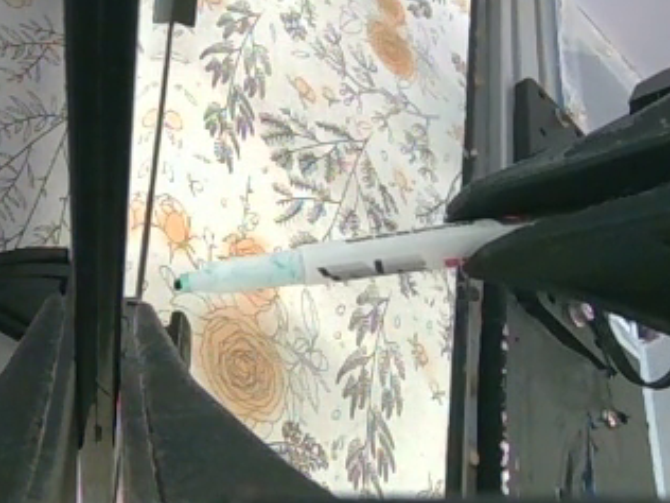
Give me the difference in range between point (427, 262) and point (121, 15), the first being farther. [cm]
15.7 cm.
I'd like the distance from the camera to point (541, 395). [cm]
46.7 cm.
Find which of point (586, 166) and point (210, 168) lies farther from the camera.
Point (210, 168).
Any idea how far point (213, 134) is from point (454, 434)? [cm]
16.0 cm.
